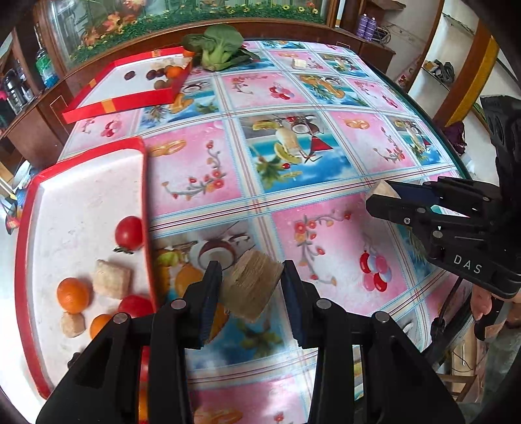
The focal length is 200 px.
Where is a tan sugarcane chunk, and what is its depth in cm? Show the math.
Position in the image: (250, 288)
Edges: (229, 273), (271, 297)
Apparent size = sqrt((271 - 229)**2 + (297 - 273)**2) = 48 px
Physical size ~ 2.5 cm
Distance from the camera = focal length * physical size / apparent size = 200 * 2.5 / 48 = 10.4 cm
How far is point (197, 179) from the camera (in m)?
0.208
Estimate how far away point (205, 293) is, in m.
0.084
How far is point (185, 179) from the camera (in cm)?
20.8
